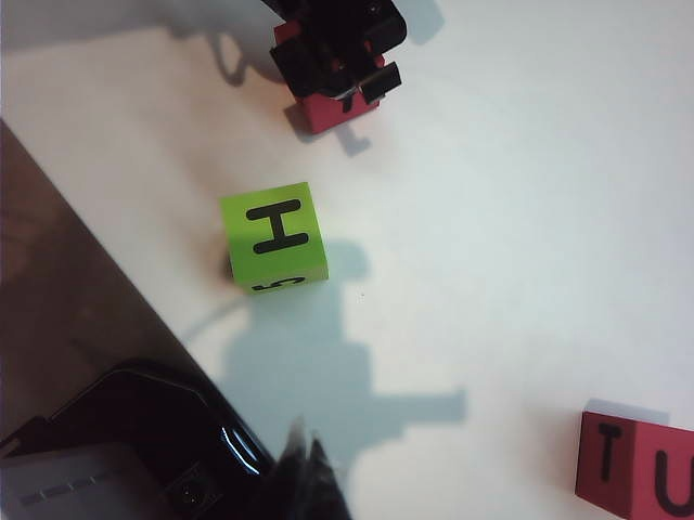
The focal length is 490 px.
**hand lined up w/ the green block located at [273, 233] to within 0.027 m? Return a boolean.**
false

**Fingertips to the red block located at [634, 463], what's the distance? Measure in metres. Leave out the unit.**
0.230

**In the approach direction, what's the distance between the fingertips and the green block located at [273, 233]? Measure in metres. Leave out the unit.**
0.176

**Q: how far are the fingertips from the pinkish-red block located at [323, 113]? Measure in metres. Leave out the unit.**
0.258

